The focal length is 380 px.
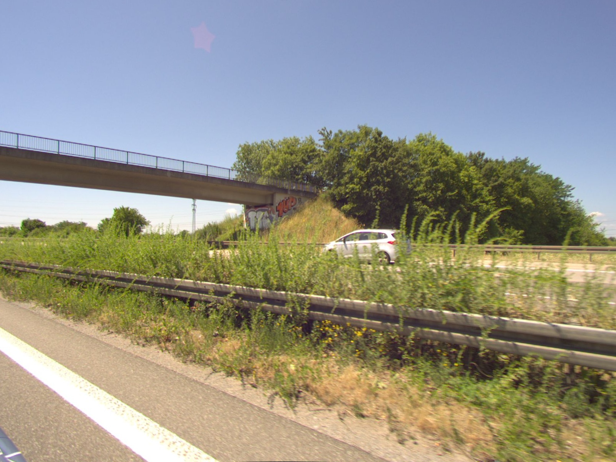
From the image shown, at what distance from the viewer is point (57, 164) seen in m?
26.3

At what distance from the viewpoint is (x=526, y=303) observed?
10.4 ft

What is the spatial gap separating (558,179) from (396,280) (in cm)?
8283

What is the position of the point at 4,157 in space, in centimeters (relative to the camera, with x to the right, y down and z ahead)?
(-1985, -466, 2396)

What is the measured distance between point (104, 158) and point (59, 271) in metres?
22.3

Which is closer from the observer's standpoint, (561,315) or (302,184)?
(561,315)

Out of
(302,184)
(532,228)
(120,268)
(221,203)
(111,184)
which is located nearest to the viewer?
(120,268)

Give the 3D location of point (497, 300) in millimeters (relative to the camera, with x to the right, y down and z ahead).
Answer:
(1588, 566, 3335)

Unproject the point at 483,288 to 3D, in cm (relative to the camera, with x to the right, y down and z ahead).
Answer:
(152, 48, 343)

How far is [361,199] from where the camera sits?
132ft

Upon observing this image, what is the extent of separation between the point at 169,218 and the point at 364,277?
408 cm

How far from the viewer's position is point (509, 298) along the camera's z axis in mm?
3339

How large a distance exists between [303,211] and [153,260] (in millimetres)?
34639

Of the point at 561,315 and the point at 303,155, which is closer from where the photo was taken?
the point at 561,315

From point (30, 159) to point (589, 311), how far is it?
30.7m

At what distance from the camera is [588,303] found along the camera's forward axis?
3.61 m

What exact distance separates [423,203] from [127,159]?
97.6 ft

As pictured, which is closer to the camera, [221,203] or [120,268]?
[120,268]

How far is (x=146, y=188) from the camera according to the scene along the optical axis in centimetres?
3270

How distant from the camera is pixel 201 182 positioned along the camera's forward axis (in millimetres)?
34083

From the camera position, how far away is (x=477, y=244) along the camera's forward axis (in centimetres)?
378

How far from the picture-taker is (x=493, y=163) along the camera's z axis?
61.2 metres

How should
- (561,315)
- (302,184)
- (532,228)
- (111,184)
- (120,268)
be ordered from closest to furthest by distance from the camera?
(561,315) → (120,268) → (111,184) → (302,184) → (532,228)
